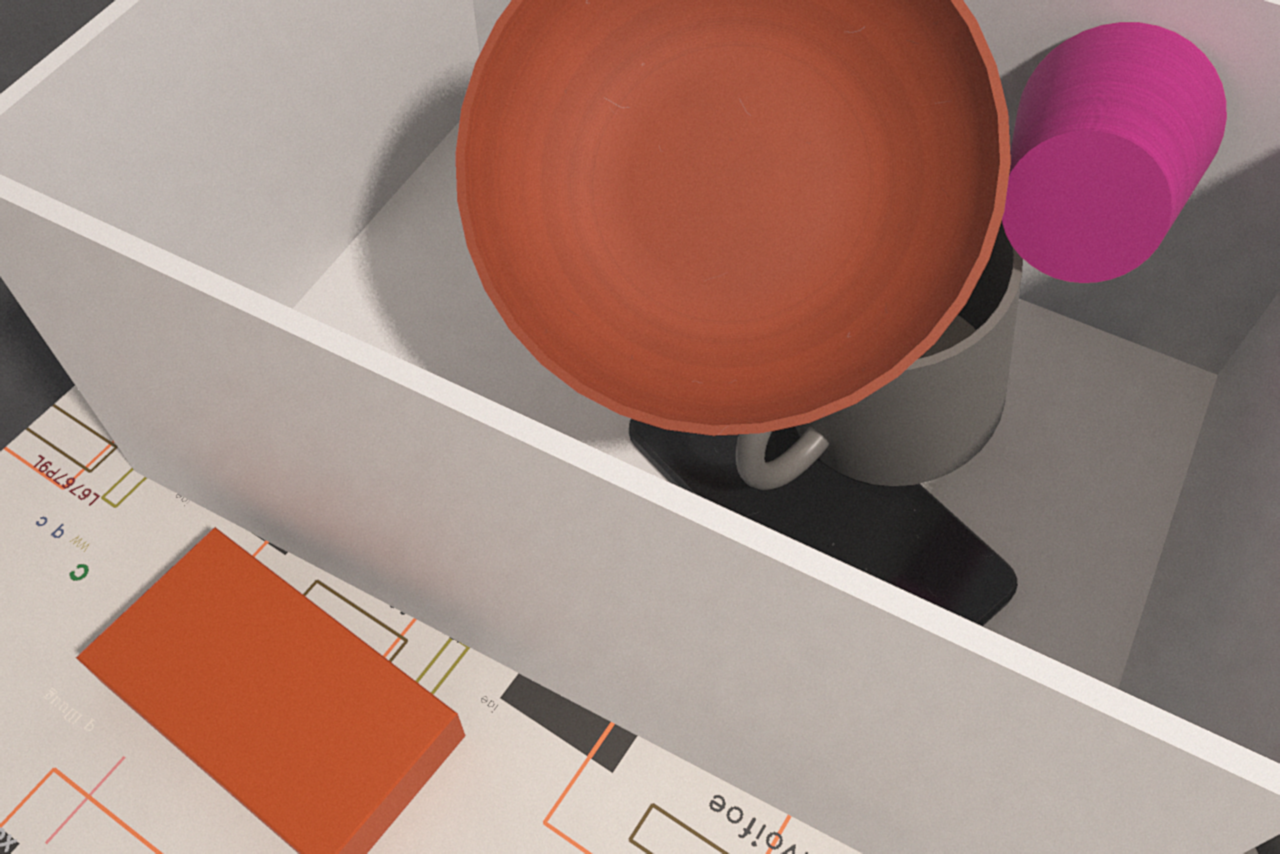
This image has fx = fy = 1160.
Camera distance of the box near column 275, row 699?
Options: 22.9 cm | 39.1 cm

39.1 cm

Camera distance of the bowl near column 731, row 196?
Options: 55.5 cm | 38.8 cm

38.8 cm

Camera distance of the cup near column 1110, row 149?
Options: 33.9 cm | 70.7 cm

33.9 cm

